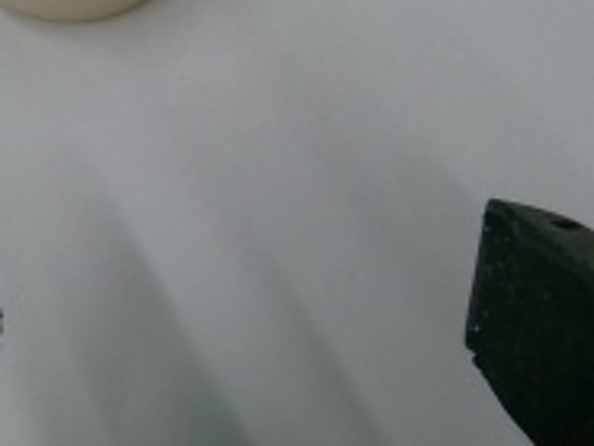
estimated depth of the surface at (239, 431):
13.3 cm
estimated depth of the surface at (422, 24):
17.1 cm
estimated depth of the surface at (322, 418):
13.5 cm
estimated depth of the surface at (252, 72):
16.2 cm
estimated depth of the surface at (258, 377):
13.7 cm
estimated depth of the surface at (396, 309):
14.5 cm
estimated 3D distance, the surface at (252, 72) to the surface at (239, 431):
8.0 cm
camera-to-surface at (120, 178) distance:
14.9 cm
